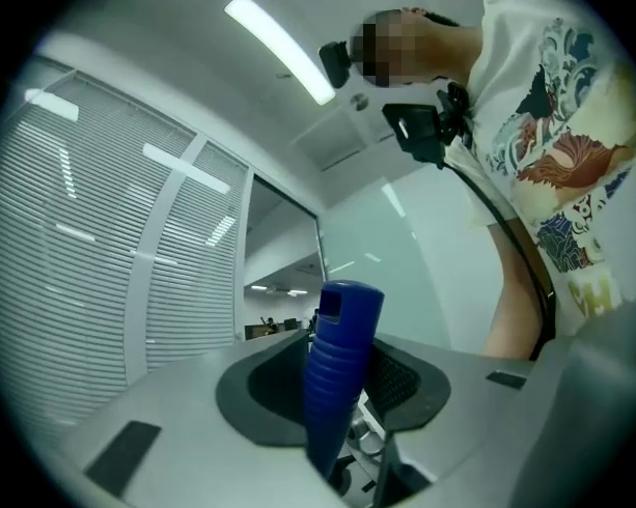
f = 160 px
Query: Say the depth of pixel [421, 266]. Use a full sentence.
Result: The range from the camera to pixel [421, 266] is 1.17 m.
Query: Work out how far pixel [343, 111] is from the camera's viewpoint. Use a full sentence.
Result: The depth of pixel [343, 111] is 1.83 m.
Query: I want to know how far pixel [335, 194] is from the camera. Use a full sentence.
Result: The depth at pixel [335, 194] is 2.30 m.
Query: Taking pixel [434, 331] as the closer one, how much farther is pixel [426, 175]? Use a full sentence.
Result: The offset in depth of pixel [426, 175] relative to pixel [434, 331] is 0.31 m.
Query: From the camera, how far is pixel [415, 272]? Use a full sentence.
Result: From the viewpoint of this photo, pixel [415, 272] is 1.19 m away.
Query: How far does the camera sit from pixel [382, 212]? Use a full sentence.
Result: The distance between the lens and pixel [382, 212] is 1.43 m.
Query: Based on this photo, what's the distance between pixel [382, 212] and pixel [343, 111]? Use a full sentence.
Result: The 3D distance between pixel [382, 212] and pixel [343, 111] comes to 1.79 m.
